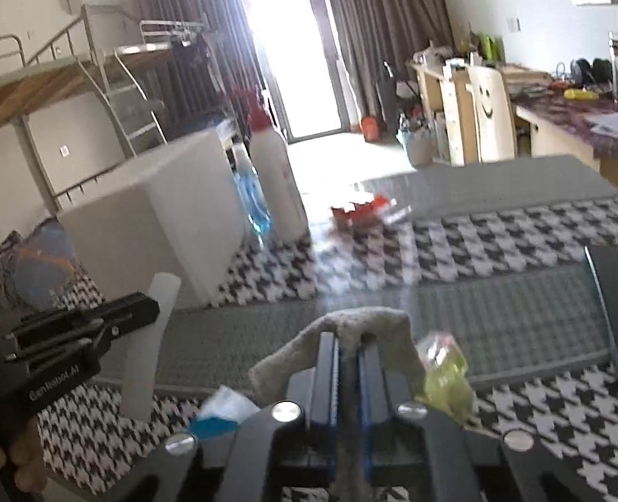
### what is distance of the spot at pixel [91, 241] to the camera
35.3 cm

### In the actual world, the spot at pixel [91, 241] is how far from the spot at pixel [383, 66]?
322.6 cm

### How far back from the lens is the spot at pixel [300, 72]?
354.7 cm

